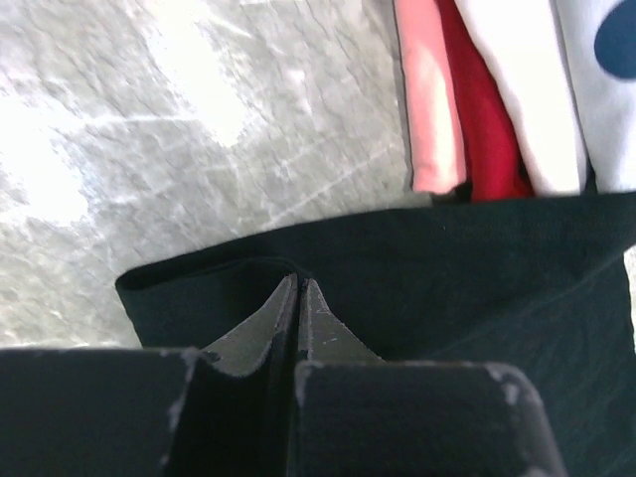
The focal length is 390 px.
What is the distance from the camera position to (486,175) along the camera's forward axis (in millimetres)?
193

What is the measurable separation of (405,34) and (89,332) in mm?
216

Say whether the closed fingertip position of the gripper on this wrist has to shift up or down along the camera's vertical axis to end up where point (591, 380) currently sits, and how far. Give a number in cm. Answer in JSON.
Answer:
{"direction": "down", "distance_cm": 10.3}

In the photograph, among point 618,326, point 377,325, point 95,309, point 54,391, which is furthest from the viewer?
point 618,326

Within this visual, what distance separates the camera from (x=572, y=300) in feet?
0.98

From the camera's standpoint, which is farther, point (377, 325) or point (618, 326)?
point (618, 326)

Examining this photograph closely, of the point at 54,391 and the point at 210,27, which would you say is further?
the point at 210,27

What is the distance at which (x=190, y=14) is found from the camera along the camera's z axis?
170 mm

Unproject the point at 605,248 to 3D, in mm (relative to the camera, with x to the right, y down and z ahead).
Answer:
(135, 4, 179)

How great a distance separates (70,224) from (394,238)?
0.16 m

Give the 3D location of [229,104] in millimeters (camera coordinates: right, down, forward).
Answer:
(-42, -65, 185)

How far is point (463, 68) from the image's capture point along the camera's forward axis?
0.18m

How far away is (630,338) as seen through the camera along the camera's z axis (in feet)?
1.11

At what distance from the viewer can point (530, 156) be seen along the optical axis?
0.18 meters

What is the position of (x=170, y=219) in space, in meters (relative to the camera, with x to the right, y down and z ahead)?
(-0.072, -0.011, 0.190)

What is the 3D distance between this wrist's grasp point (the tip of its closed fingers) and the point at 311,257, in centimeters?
7.2

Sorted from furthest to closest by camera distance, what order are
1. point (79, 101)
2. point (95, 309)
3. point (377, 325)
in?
point (377, 325) > point (95, 309) > point (79, 101)

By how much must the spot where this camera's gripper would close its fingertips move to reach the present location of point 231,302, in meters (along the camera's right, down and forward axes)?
(-0.039, 0.014, 0.054)

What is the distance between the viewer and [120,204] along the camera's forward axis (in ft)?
0.59

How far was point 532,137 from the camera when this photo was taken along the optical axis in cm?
17.3

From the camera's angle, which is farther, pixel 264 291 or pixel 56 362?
pixel 264 291

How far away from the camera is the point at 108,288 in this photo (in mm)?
190

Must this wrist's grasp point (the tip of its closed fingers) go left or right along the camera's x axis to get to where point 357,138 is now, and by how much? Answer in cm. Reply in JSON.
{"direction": "right", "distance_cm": 2.8}

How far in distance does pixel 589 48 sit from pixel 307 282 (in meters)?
0.13

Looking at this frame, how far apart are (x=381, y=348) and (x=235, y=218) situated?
0.12 m

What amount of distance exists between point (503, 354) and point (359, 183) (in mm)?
178

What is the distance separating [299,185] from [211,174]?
1.80 inches
